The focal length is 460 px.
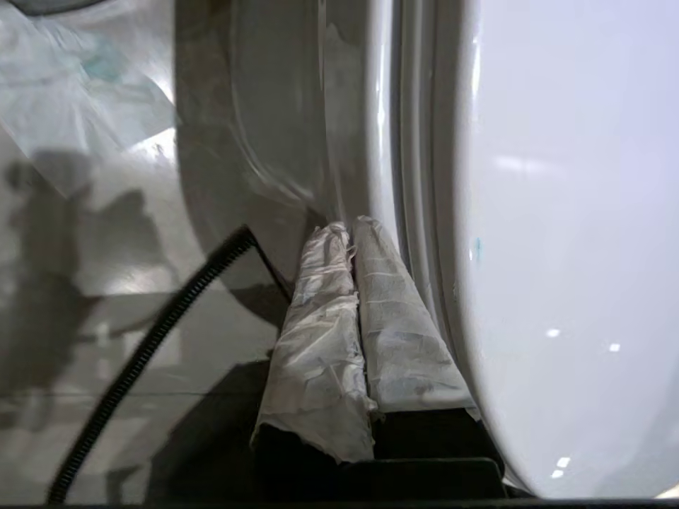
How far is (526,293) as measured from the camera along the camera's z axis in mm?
198

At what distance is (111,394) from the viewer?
22.60 inches

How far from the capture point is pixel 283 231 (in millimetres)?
633

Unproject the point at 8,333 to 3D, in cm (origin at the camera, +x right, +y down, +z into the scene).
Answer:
(-39.5, 9.4, 51.3)

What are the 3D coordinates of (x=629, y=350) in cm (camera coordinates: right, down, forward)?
(14.4, 4.8, 23.7)

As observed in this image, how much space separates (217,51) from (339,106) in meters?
0.433

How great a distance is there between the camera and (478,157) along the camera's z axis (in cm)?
16.9

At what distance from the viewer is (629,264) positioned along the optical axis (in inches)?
8.65

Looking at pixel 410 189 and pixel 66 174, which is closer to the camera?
pixel 410 189

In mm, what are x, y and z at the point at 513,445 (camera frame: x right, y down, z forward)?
(82, 90, 221)

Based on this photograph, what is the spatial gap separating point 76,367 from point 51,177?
238 millimetres

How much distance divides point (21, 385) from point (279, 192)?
0.402m

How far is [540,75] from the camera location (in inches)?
6.72

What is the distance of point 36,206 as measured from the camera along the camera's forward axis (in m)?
0.506

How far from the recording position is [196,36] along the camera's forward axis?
1.814 ft

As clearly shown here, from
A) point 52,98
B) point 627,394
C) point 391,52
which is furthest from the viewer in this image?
point 52,98

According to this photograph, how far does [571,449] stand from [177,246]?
48.7 cm

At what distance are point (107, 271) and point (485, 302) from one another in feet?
1.649

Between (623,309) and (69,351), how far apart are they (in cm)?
57.7

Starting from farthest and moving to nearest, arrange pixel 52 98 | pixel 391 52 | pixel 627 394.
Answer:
pixel 52 98
pixel 627 394
pixel 391 52

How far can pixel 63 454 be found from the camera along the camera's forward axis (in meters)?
0.554

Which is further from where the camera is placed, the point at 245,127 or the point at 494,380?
the point at 245,127

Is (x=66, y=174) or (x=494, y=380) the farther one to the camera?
(x=66, y=174)
